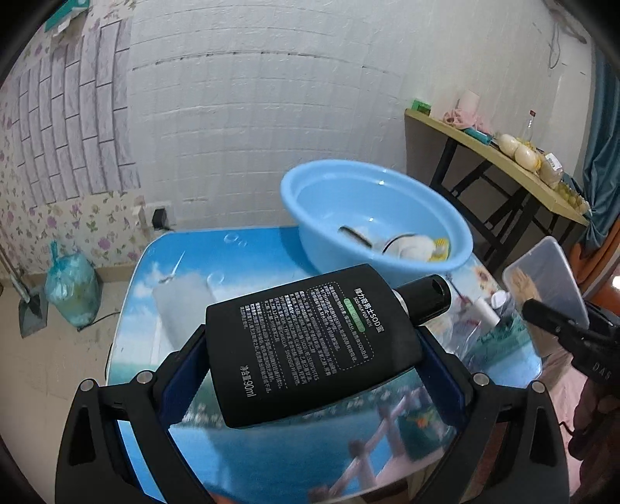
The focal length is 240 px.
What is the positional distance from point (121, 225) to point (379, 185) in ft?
2.91

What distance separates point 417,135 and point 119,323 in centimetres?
98.0

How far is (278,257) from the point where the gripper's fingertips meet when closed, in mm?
196

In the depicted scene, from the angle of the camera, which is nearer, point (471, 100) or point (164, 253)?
point (164, 253)

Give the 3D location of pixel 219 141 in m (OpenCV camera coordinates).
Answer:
(-0.275, -0.351, 0.610)

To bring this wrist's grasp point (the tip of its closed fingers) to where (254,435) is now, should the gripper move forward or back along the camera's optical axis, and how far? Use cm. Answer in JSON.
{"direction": "forward", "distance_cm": 2.4}

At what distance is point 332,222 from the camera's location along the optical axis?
1.221 ft

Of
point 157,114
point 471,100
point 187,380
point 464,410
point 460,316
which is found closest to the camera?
point 464,410

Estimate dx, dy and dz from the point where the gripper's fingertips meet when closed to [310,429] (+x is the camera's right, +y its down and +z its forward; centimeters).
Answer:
(-0.1, 10.9, 3.5)

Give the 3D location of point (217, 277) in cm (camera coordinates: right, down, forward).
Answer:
(-11.7, 2.2, 27.8)

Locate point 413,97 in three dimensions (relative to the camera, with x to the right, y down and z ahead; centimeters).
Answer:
(35.2, -55.9, 62.4)

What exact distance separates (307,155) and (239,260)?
0.55 m

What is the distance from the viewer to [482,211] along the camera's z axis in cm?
62.2

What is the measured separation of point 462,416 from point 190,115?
77.0cm

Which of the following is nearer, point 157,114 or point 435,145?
point 157,114

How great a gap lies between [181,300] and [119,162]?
2.232 ft

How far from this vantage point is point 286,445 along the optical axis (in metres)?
0.15

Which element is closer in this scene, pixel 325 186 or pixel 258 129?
pixel 325 186

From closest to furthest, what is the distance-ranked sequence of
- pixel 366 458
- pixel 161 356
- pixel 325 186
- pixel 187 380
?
pixel 187 380 < pixel 366 458 < pixel 161 356 < pixel 325 186

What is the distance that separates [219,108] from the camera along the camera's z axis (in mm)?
540

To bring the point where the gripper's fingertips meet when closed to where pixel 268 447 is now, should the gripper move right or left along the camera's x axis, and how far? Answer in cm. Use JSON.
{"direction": "left", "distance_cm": 3.5}

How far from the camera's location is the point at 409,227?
370 mm

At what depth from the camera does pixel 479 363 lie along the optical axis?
223 mm

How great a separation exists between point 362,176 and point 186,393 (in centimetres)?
38.5

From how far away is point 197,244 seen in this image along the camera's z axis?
31.7 centimetres

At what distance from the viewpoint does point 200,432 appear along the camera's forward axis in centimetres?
14.6

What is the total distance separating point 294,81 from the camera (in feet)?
1.76
